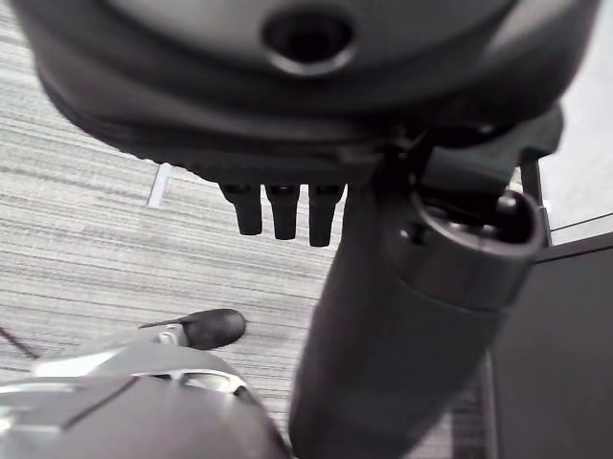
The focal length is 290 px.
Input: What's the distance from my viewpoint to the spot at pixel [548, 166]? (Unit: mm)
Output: 858 mm.
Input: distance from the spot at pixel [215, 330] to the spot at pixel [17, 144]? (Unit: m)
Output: 0.467 m.
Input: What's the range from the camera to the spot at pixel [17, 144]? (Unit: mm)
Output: 488 mm.
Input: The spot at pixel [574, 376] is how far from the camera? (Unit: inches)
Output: 12.3 in.
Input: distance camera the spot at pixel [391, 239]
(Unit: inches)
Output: 2.1 in.
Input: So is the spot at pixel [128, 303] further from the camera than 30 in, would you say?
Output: No.
